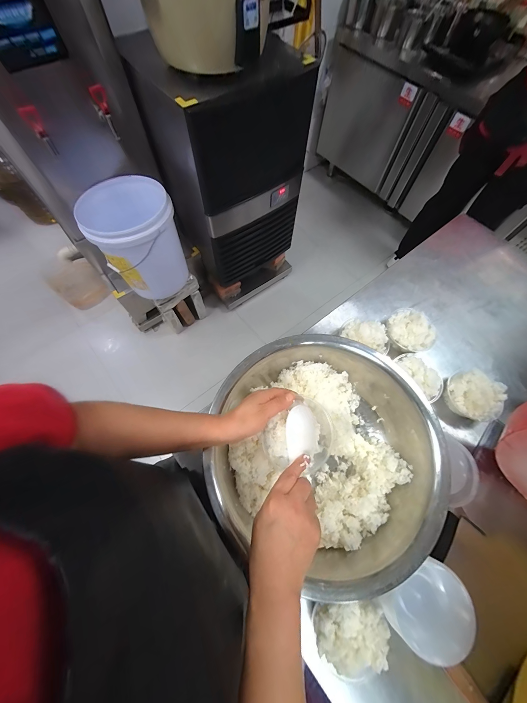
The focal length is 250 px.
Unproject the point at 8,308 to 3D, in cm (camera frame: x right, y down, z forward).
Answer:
(-149.1, -24.9, 147.6)

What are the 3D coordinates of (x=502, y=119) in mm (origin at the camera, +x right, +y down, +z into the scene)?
(892, -863, 941)

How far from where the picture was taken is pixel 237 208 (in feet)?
3.259

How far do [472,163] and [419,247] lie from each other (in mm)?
750

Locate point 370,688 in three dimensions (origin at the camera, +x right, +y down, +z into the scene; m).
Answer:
(0.173, 0.542, 0.407)

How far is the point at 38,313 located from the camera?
1.464 meters

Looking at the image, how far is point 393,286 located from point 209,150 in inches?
27.16

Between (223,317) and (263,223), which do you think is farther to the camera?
(223,317)

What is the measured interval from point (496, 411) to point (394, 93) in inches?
83.62

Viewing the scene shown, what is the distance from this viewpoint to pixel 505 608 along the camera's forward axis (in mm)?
490

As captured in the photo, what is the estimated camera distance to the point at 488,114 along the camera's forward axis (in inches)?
39.42

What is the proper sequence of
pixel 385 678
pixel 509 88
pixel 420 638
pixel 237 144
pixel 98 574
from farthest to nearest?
1. pixel 509 88
2. pixel 237 144
3. pixel 385 678
4. pixel 420 638
5. pixel 98 574

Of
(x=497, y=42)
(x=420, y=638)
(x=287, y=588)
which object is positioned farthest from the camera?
(x=497, y=42)

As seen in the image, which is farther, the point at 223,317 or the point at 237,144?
the point at 223,317

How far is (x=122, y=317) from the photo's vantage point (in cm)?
137.3

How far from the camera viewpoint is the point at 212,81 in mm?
705

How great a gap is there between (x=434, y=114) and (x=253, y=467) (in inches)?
69.96

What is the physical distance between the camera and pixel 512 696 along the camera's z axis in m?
0.379

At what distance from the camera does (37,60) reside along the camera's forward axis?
654mm

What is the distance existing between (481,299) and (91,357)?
1731 mm

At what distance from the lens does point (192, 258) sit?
125.8 cm

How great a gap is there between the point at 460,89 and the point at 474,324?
150.4 centimetres

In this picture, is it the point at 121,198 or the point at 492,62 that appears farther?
the point at 492,62
